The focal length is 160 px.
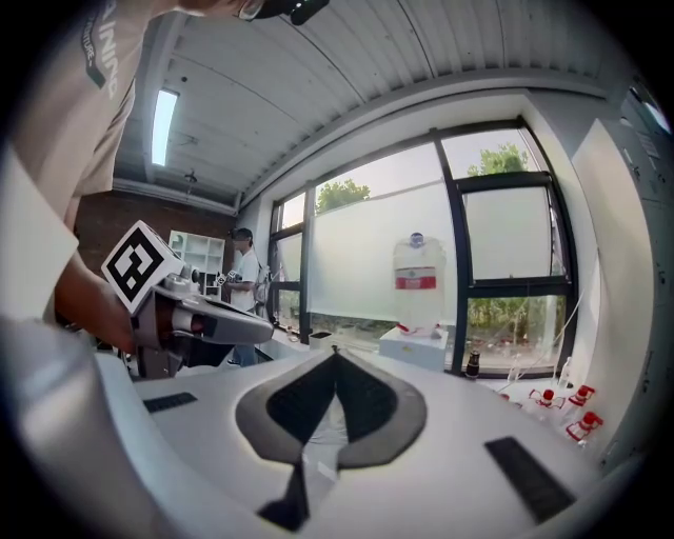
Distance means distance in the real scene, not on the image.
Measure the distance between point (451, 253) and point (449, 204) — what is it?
39.1cm

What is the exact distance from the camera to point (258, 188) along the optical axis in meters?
2.366

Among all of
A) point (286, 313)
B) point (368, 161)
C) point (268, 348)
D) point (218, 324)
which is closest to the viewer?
point (218, 324)

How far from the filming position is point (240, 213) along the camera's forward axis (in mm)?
3013

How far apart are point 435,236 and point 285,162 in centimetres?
205.0

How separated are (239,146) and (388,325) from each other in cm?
285.9

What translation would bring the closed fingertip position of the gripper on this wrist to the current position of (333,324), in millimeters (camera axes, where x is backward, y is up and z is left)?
(-1675, -581, 58)

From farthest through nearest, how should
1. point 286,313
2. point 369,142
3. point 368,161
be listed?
point 286,313
point 368,161
point 369,142

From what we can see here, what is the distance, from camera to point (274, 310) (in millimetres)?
2458

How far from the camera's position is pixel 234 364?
161.5 cm

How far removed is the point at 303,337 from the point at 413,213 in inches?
70.96

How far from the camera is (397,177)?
143.9 cm

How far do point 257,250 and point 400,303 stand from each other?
234.7 cm

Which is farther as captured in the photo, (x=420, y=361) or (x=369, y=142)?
(x=369, y=142)

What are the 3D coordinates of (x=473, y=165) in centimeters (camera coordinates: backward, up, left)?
(-101.0, 93.1, -119.8)

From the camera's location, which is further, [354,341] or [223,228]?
[223,228]

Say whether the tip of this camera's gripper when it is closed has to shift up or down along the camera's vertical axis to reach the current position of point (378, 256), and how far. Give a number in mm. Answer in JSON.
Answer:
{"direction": "up", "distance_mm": 185}

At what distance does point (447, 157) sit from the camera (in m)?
1.070

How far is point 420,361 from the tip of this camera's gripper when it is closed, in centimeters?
68.4

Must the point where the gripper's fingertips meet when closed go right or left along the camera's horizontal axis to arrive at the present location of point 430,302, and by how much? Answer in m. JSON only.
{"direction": "right", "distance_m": 0.408}

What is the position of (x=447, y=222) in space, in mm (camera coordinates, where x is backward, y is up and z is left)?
(-1146, 395, -898)

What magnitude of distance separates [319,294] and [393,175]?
61.97 inches

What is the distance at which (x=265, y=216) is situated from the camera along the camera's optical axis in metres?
2.513

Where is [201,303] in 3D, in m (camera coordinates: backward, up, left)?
(-0.134, -0.035, 0.144)

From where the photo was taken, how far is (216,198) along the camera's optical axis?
268.6cm

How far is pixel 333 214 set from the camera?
1.885 metres

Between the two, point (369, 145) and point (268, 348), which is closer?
point (369, 145)
